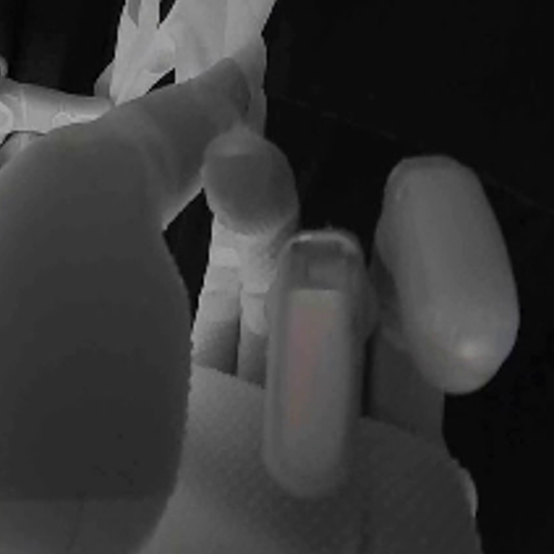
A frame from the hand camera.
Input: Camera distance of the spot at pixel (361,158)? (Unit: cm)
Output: Its depth is about 44.8 cm.
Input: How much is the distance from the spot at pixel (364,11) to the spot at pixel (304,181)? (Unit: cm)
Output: roughly 20.8 cm
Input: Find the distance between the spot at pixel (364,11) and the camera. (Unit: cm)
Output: Roughly 43.1 cm.
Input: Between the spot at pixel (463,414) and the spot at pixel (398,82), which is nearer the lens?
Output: It's the spot at pixel (463,414).
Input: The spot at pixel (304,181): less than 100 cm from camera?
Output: Yes.
